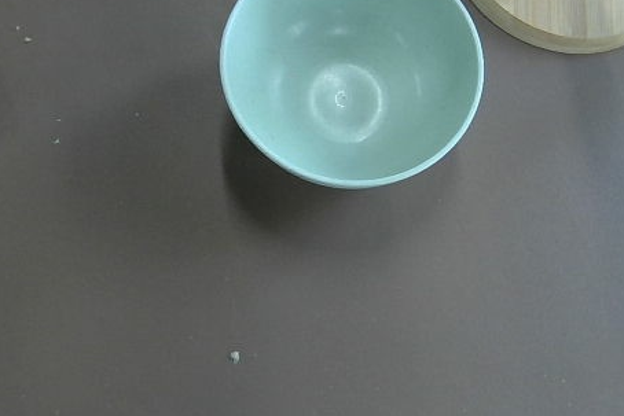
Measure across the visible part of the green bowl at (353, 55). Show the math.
Actual size ~ 13.3 cm
Opposite edges: (220, 66), (483, 66)
Size in the image = 483 - 220 = 263 px
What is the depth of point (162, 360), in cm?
33.0
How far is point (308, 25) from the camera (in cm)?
35.9
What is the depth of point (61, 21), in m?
0.380
